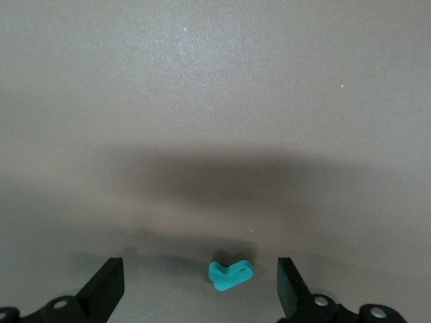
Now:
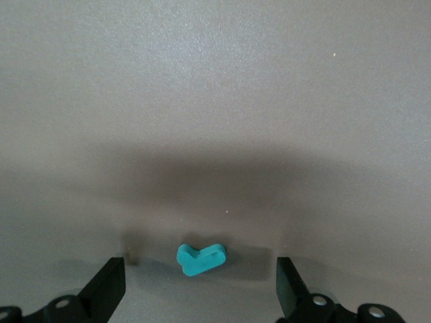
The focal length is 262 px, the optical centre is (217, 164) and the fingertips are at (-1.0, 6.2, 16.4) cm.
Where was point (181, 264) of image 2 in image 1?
[213, 280]
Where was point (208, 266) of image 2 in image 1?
[237, 281]
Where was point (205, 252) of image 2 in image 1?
[233, 268]
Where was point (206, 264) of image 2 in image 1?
[236, 279]
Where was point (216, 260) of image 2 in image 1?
[244, 275]
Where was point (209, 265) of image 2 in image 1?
[239, 280]
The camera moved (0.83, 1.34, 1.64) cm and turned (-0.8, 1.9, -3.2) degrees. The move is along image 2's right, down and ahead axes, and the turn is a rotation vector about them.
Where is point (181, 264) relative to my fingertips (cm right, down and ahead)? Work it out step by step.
Match in image 1: (213, 280)
Lens distortion: small
With the camera's turn undone = (213, 280) rotated by (0.8, -1.9, 3.2) degrees = (198, 275)
Disparity in x = 198 - 181 = 17 px
Pixels from centre = 198 - 217 = -19 px
Depth = (focal length * move right - pixels from centre * move ahead) / disparity = (262 * 0.83 - (-19) * 1.64) / 17 = (217.46 - (-31.16)) / 17 = 248.62 / 17 = 14.6 cm
Right of the camera = (x - centre x) * depth / focal length = (181 - 217) * 14.6 / 262 = -2.0 cm
Down from the camera = (y - centre y) * depth / focal length = (264 - 164) * 14.6 / 262 = 5.6 cm
From the fingertips = (right, down, depth) - fingertips = (-2.0, 5.6, 14.6) - (-1.0, 6.2, 16.4) = (-1.0, -0.6, -1.8) cm
Would closing now pinch that exact spot? yes
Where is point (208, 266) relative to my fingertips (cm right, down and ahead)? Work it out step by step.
Match in image 1: (237, 281)
Lens distortion: small
With the camera's turn undone = (237, 281) rotated by (0.8, -1.9, 3.2) degrees = (222, 277)
Disparity in x = 222 - 208 = 14 px
Pixels from centre = 222 - 217 = 5 px
Depth = (focal length * move right - pixels from centre * move ahead) / disparity = (262 * 0.83 - 5 * 1.64) / 14 = (217.46 - 8.2) / 14 = 209.26 / 14 = 14.9 cm
Right of the camera = (x - centre x) * depth / focal length = (208 - 217) * 14.9 / 262 = -0.5 cm
Down from the camera = (y - centre y) * depth / focal length = (266 - 164) * 14.9 / 262 = 5.8 cm
From the fingertips = (right, down, depth) - fingertips = (-0.5, 5.8, 14.9) - (-1.0, 6.2, 16.4) = (0.5, -0.4, -1.5) cm
Would closing now pinch that exact spot? yes
